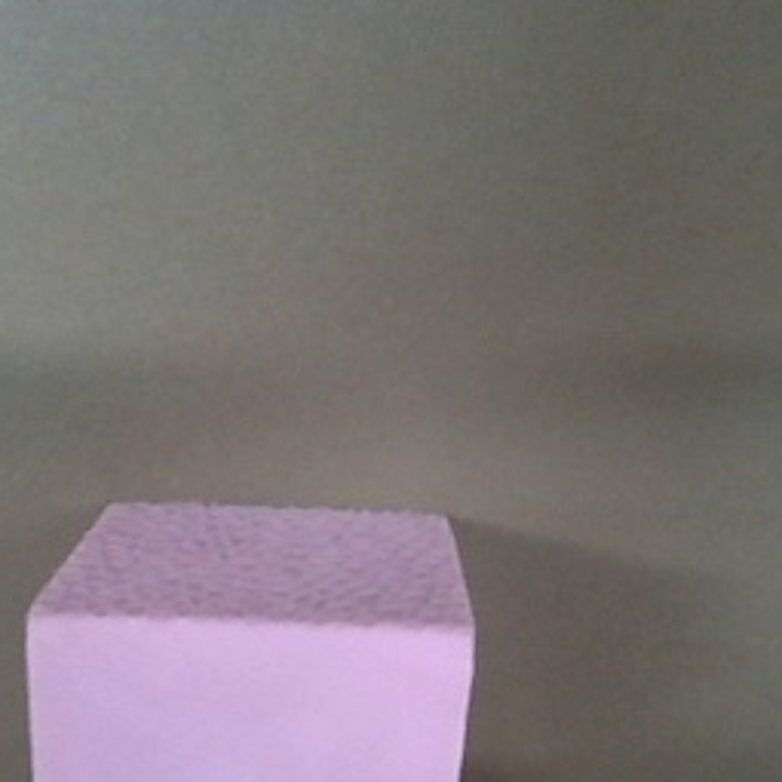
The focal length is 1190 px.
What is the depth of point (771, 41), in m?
0.19
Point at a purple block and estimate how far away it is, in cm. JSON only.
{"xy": [249, 673], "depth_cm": 15.7}
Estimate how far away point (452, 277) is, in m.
0.20
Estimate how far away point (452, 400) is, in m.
0.21
